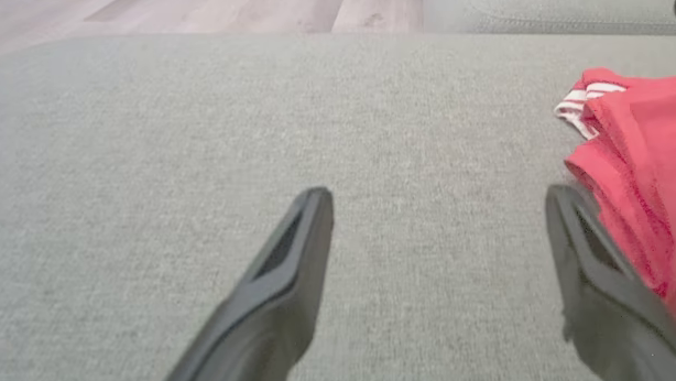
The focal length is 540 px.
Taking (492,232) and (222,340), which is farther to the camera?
(492,232)

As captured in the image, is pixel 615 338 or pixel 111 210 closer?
pixel 615 338

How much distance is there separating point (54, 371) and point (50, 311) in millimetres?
28

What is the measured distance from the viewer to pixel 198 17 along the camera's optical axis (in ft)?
5.43

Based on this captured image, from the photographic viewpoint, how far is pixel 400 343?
0.618 feet

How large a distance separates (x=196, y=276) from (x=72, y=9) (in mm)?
1794

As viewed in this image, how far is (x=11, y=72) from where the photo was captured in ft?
1.38

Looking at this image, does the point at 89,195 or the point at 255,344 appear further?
the point at 89,195

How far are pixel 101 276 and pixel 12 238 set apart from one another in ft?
0.17

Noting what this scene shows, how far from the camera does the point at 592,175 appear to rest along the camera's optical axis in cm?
20.1

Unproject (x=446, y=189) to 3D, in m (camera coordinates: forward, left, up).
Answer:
(0.247, -0.051, 0.000)

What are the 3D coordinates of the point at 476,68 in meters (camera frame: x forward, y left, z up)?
(0.357, -0.095, 0.084)

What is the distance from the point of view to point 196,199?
0.842 ft

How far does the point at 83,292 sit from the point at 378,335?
0.370ft

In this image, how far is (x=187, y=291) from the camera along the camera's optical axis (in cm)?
21.5

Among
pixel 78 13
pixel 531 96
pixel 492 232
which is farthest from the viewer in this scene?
pixel 78 13

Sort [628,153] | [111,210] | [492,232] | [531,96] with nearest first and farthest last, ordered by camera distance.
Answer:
[628,153] → [492,232] → [111,210] → [531,96]

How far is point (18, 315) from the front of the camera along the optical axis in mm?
216

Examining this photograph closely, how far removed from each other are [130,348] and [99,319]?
2.0cm

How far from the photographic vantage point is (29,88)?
388mm

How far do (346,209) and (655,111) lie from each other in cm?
14.5

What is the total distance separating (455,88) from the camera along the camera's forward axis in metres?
0.33

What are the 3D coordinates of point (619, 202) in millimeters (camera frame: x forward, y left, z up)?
(185, -103, -5)
